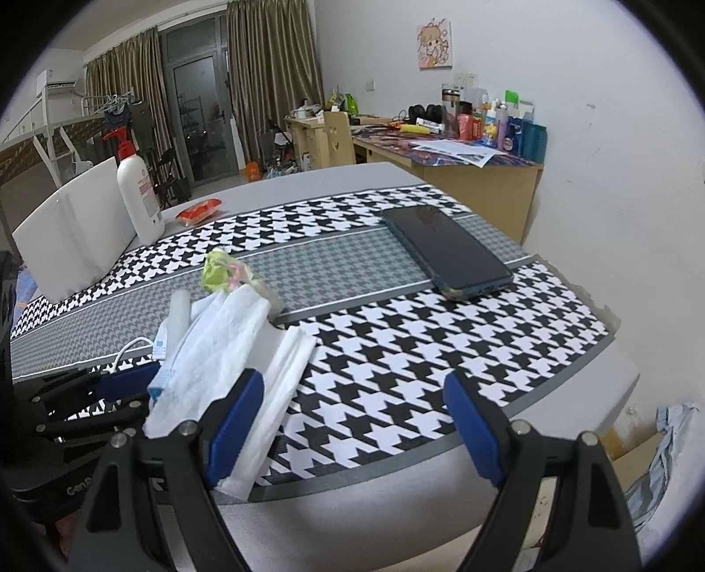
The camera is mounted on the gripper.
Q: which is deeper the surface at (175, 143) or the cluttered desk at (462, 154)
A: the surface at (175, 143)
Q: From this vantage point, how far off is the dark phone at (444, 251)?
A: 24.1 cm
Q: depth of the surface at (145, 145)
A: 220.5 cm
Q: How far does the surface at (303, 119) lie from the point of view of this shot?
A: 196.2 cm
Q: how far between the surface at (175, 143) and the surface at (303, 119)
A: 220.8 cm
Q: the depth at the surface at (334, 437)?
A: 13.6 cm
